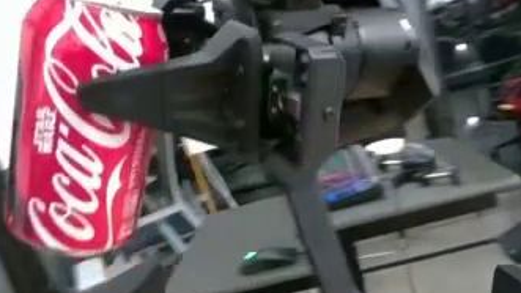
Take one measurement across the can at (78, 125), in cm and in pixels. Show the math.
Physical size ~ 12.0 cm
Edge pixels: (56, 250), (101, 3)
Size in pixels = sqrt((101 - 56)**2 + (250 - 3)**2) = 251 px
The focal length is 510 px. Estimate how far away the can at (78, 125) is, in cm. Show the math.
Distance from the camera = focal length * physical size / size in pixels = 510 * 12.0 / 251 = 24.4 cm
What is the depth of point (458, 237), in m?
3.123
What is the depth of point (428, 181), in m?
1.091
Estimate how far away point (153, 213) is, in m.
2.982
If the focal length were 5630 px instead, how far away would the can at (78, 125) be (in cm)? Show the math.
Distance from the camera = focal length * physical size / size in pixels = 5630 * 12.0 / 251 = 269.2 cm
